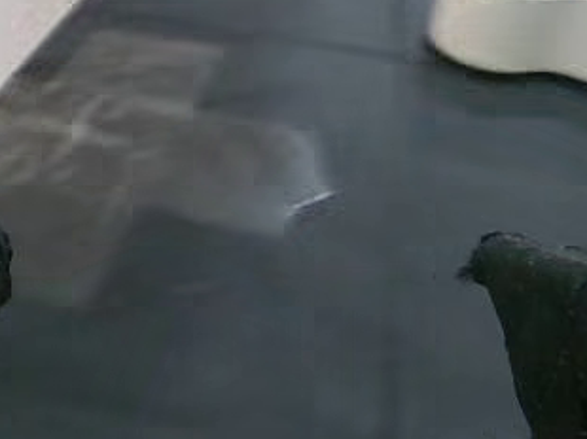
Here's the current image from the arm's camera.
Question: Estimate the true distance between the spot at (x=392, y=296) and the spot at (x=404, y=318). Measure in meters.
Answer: 0.008 m

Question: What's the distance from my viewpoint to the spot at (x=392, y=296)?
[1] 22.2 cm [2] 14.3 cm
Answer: 1

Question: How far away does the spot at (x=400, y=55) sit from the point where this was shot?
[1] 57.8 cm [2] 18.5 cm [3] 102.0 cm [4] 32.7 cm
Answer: 4

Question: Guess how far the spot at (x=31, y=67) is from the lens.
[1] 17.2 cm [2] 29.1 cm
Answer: 2

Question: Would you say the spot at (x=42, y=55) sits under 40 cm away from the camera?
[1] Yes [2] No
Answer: 1

